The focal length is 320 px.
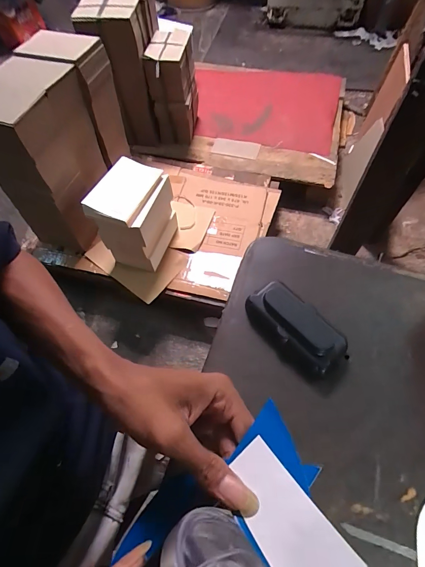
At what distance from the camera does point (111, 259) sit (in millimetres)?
1211

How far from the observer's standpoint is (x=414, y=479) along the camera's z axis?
27.0cm

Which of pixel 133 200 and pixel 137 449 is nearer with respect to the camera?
pixel 137 449

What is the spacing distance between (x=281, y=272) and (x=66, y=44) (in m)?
0.95

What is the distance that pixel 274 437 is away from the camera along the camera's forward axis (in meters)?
0.22

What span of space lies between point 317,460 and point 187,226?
1050 mm

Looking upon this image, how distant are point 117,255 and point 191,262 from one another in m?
0.27

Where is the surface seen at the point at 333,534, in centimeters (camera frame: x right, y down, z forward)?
(6.6, 13.7, 17.3)

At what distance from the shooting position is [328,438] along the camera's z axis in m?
0.29

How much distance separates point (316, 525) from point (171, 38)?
1.50 meters

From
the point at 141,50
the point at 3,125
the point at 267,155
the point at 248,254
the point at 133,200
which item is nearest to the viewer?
the point at 248,254

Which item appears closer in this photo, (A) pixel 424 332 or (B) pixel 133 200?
(A) pixel 424 332

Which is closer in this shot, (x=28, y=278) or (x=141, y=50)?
(x=28, y=278)

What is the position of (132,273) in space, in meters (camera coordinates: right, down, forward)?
(-0.297, -0.038, 1.176)

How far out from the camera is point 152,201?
0.98 meters

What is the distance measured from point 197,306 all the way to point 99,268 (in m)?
0.38

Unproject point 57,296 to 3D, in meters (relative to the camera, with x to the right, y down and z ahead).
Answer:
(-0.151, 0.013, 0.308)

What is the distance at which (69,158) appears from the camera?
1001 millimetres

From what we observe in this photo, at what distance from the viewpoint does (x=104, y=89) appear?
1144 mm

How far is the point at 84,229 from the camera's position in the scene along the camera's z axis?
3.626 feet

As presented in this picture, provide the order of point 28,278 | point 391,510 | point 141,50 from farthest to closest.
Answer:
point 141,50
point 28,278
point 391,510

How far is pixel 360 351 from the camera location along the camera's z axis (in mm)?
322

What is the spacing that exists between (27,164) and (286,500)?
3.282 ft
